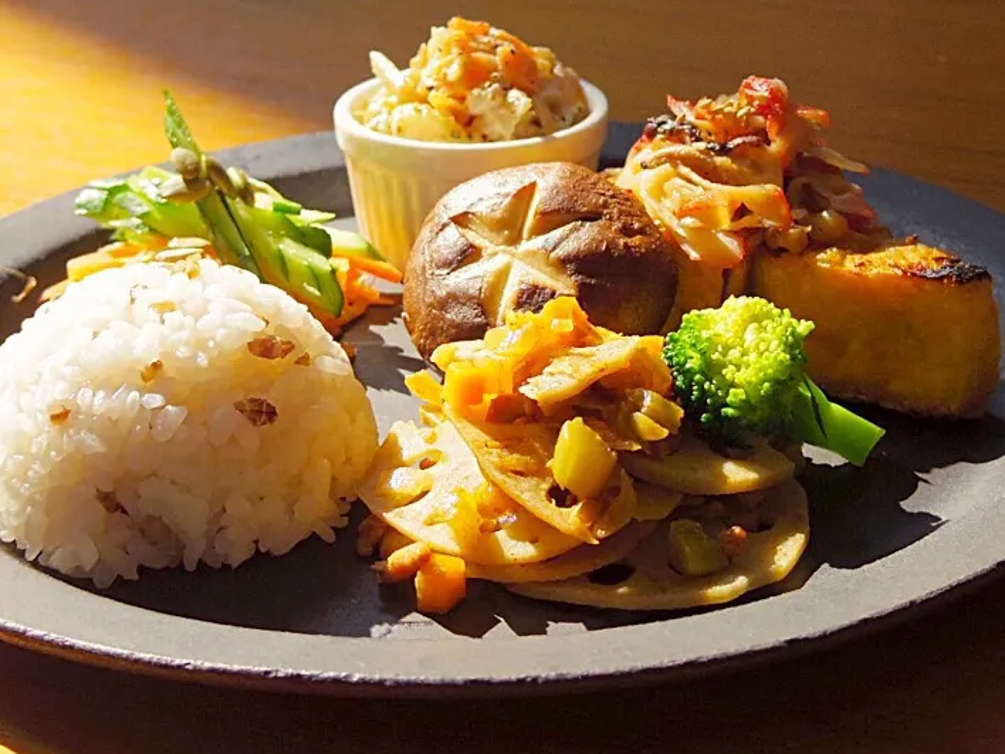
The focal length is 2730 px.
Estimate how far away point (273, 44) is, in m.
0.836
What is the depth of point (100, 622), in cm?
47.1
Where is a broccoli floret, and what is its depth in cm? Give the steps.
Pixel: (760, 379)
Edges: (677, 328), (868, 453)
Apparent size = sqrt((868 - 677)**2 + (453 - 328)**2) = 228 px
Physical size ~ 4.4 cm
Depth = focal length * physical size / apparent size = 2730 * 4.4 / 228 = 52.7 cm
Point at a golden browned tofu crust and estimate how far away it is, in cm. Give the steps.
Pixel: (892, 325)
Edges: (755, 269), (1000, 368)
Apparent size = sqrt((1000 - 755)**2 + (368 - 269)**2) = 264 px
Physical size ~ 5.5 cm
Depth = focal length * physical size / apparent size = 2730 * 5.5 / 264 = 56.9 cm
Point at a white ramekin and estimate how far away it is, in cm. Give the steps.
Pixel: (439, 165)
Edges: (348, 182), (606, 131)
Apparent size = sqrt((606 - 348)**2 + (182 - 131)**2) = 263 px
Physical size ~ 6.3 cm
Depth = focal length * physical size / apparent size = 2730 * 6.3 / 263 = 65.4 cm
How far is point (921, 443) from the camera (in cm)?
55.6
